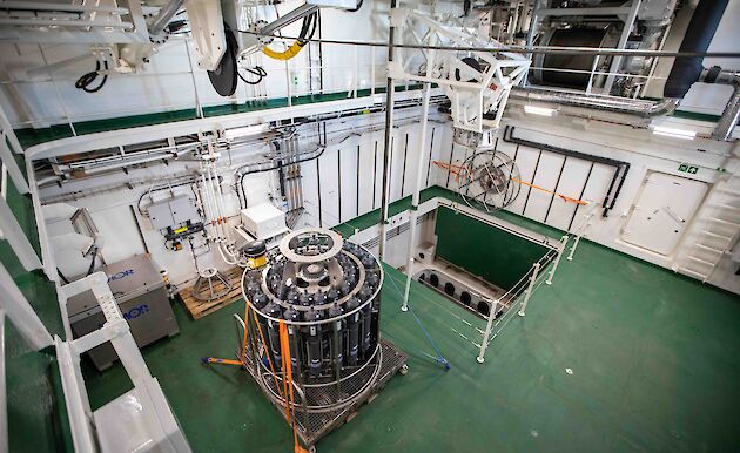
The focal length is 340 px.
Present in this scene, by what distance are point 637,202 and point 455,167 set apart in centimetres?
494

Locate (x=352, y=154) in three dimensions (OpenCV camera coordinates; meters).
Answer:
(-0.45, -1.92, 8.99)

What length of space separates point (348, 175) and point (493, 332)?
208 inches

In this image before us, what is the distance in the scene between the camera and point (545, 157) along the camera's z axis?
9227 mm

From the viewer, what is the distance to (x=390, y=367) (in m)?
5.23

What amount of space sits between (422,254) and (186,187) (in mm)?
7854

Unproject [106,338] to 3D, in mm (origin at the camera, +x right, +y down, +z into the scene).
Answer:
(-1598, 680, 2051)

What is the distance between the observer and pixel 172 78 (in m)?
6.01

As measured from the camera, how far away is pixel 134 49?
4.18 meters

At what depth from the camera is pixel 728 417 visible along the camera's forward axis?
16.4ft

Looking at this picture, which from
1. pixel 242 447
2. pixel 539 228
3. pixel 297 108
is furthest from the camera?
pixel 539 228

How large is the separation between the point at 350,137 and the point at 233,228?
3.70 meters

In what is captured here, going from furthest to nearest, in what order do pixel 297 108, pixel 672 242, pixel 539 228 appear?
pixel 539 228 → pixel 672 242 → pixel 297 108

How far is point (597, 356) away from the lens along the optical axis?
595cm

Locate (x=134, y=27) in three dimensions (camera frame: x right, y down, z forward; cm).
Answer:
(-218, -184, 313)

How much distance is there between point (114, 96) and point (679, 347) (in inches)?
425

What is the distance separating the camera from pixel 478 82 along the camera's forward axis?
18.9 ft

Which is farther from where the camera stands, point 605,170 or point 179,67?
point 605,170

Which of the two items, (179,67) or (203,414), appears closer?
(203,414)

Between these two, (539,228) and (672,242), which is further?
(539,228)

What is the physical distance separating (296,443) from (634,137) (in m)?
9.19

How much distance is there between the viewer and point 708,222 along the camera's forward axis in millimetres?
7340

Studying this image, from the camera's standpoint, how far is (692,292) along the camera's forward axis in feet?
24.6
